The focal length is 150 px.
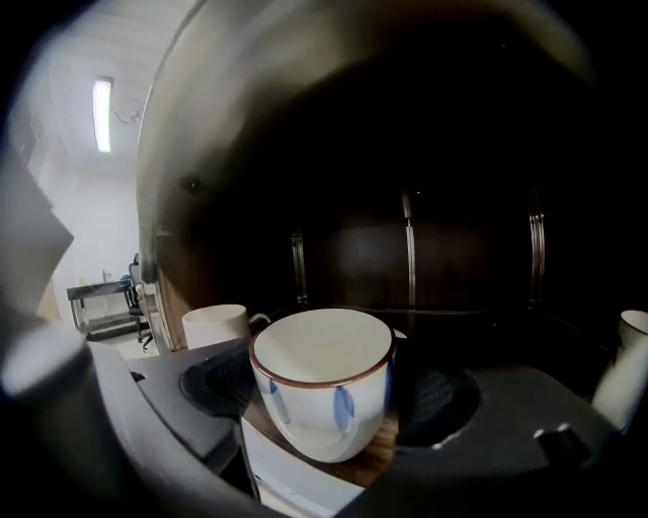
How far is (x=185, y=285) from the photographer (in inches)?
9.27

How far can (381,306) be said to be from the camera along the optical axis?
411 mm

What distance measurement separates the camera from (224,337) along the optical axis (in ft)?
0.464

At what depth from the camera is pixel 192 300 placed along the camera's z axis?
245 millimetres
